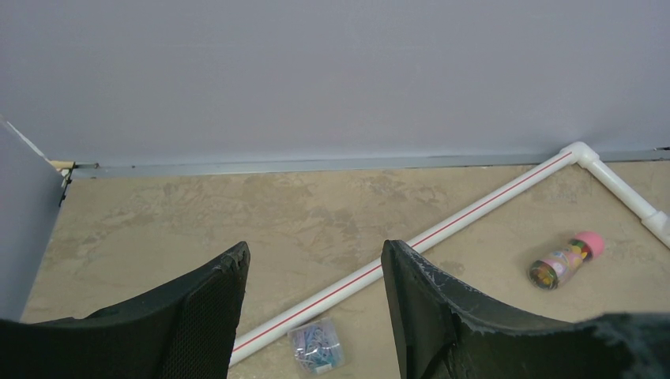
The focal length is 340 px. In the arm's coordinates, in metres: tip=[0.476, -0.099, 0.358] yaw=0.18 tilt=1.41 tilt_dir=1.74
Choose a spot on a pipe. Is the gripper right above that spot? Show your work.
Pipe: at (317, 304)
Going straight down, the gripper lands at: (312, 353)
Error right in the image ≈ 0.003 m
Error up in the image ≈ 0.062 m
Image right, in the arm's axes = (cos(yaw), sin(yaw)) = (cos(0.18), sin(0.18)) = (0.984, 0.179)
Image up, in the arm's axes = (-sin(yaw), cos(yaw)) = (-0.179, 0.984)
Move = error right × image right + error up × image up = 0.003 × (0.984, 0.179) + 0.062 × (-0.179, 0.984) = (-0.008, 0.062) m
New position = tip + move = (0.476, -0.099) + (-0.008, 0.062) = (0.468, -0.037) m
Length of the move = √((-0.008)² + 0.062²) = 0.063 m
Lined up (within 0.02 m)? 0.063 ≥ 0.02, so no
